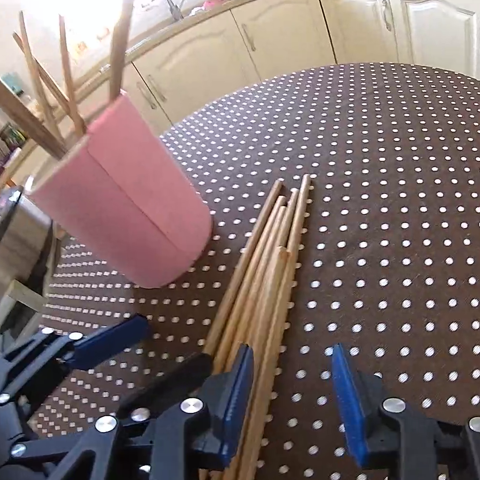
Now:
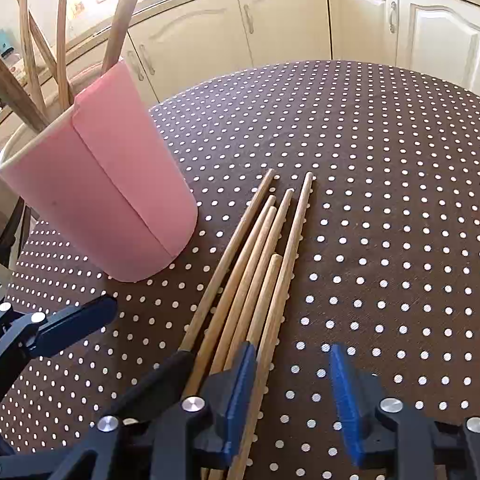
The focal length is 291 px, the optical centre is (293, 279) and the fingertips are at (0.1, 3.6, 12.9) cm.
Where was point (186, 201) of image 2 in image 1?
[200, 210]
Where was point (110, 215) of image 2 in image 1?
[125, 229]
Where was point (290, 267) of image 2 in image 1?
[294, 256]
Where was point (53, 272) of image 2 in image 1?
[86, 288]
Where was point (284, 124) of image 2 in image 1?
[285, 132]
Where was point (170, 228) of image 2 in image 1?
[187, 236]
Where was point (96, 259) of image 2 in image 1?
[121, 270]
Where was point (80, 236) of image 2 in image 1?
[102, 250]
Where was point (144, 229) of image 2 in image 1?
[163, 239]
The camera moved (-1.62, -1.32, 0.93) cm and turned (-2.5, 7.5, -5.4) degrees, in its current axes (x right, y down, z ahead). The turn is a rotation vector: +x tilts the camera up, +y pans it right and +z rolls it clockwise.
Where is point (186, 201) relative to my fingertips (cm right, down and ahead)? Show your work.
In image 1: (200, 210)
Lens distortion: large, but it mostly cancels out here
Corrected for the turn = (200, 210) rotated by (2.5, -7.5, 5.4) degrees = (163, 182)
Parallax in x = 163 − 186 = -23 px
Pixels from centre = 163 − 293 = -130 px
Depth = (focal length × move right − pixels from centre × move ahead) ÷ parallax = (291 × (-1.62) − (-130) × 0.93) ÷ (-23) = (-471.42 − (-120.9)) ÷ (-23) = -350.52 ÷ (-23) = 15.2 cm
Right of the camera ≈ -6.0 cm
Down from the camera ≈ -4.4 cm
From the fingertips = (right, down, depth) − fingertips = (-6.0, -4.4, 15.2) − (0.1, 3.6, 12.9) = (-6.1, -8.0, 2.3) cm
If I closed now, would that point be between the fingertips? no
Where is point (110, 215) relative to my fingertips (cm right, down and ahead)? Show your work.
In image 1: (125, 229)
Lens distortion: too large to triangulate
Estimated depth ≈ 11.3 cm
Right of the camera ≈ -8.5 cm
Down from the camera ≈ -3.0 cm
From the fingertips = (right, down, depth) − fingertips = (-8.5, -3.0, 11.3) − (0.1, 3.6, 12.9) = (-8.6, -6.6, -1.6) cm
If I closed now, would that point be between the fingertips? no
